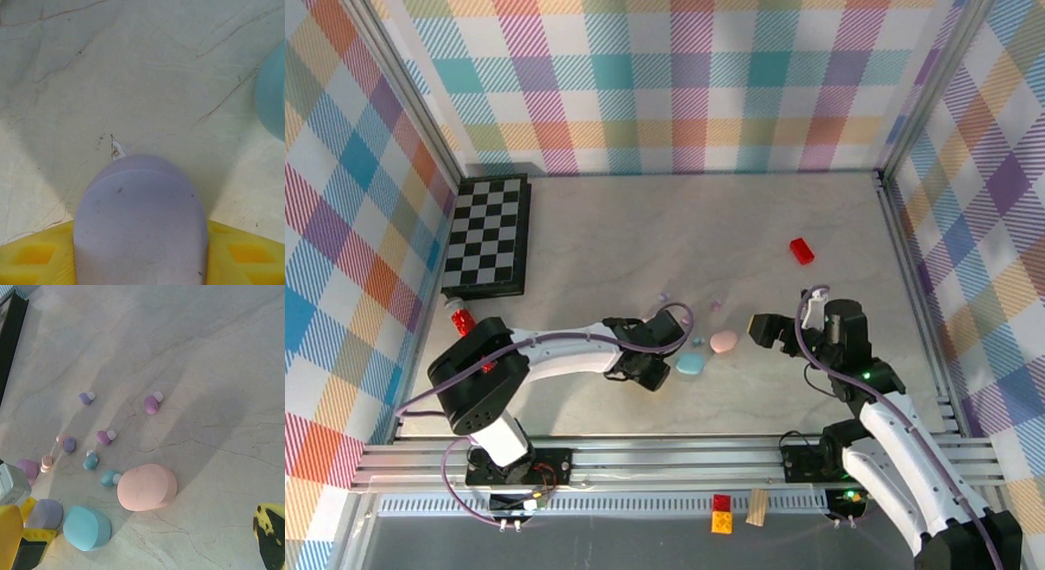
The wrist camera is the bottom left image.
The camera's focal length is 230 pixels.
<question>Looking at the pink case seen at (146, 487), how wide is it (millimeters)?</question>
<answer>My estimate is 41 millimeters.</answer>
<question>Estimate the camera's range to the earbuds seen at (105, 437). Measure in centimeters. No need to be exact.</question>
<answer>It's roughly 29 centimeters from the lens.</answer>
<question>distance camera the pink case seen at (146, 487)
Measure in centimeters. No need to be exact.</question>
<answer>It's 21 centimeters away.</answer>
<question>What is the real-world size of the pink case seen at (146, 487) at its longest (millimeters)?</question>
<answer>About 62 millimeters.</answer>
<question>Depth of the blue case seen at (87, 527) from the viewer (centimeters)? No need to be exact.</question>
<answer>Around 25 centimeters.</answer>
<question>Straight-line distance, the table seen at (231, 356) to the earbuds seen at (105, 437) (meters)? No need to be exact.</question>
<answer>~0.17 meters</answer>
